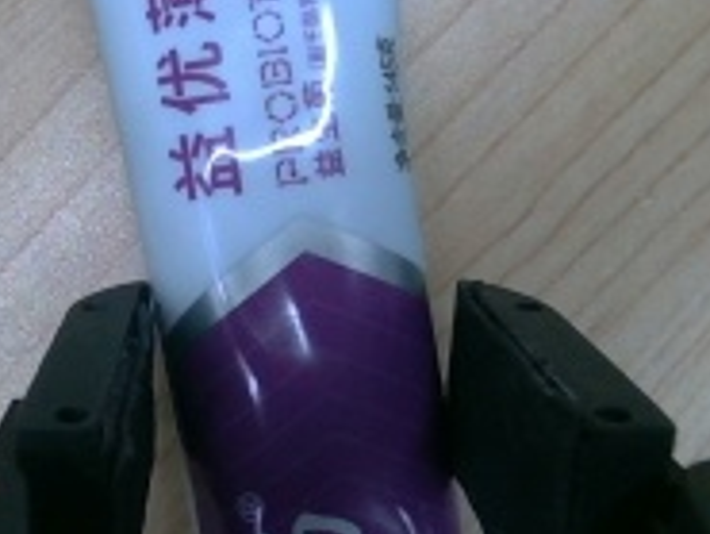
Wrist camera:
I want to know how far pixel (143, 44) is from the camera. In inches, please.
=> 3.9 in.
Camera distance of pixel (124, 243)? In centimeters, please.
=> 11.3 cm.
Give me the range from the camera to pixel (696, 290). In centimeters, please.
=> 12.5 cm.
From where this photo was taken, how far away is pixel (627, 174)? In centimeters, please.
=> 12.3 cm.
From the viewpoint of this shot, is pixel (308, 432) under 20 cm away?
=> Yep.
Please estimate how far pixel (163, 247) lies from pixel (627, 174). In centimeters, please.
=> 6.6 cm.
